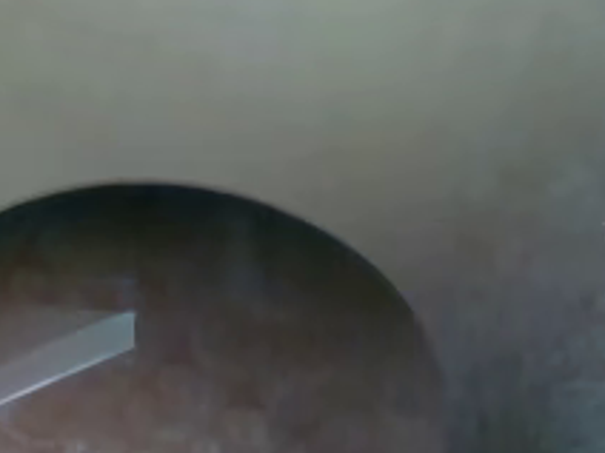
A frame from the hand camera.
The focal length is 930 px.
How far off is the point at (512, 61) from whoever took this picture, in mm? 60 millimeters.
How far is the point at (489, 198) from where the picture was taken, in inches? 2.5 inches.
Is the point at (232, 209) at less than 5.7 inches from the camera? Yes.
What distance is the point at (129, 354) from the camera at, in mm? 67 millimeters.
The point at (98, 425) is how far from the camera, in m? 0.069 meters.
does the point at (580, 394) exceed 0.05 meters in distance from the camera Yes.
